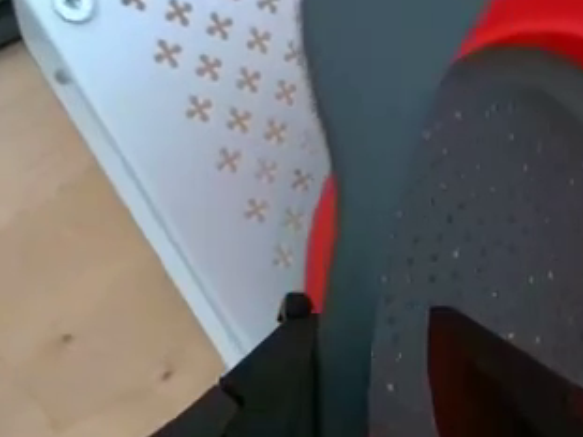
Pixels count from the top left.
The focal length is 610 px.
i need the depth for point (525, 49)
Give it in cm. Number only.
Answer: 15.8
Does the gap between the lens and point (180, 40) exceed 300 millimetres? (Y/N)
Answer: N
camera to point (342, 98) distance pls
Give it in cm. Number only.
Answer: 8.0
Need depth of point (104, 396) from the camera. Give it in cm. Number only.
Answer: 29.0
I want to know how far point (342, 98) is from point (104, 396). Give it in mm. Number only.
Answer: 251
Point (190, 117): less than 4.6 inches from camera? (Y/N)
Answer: N
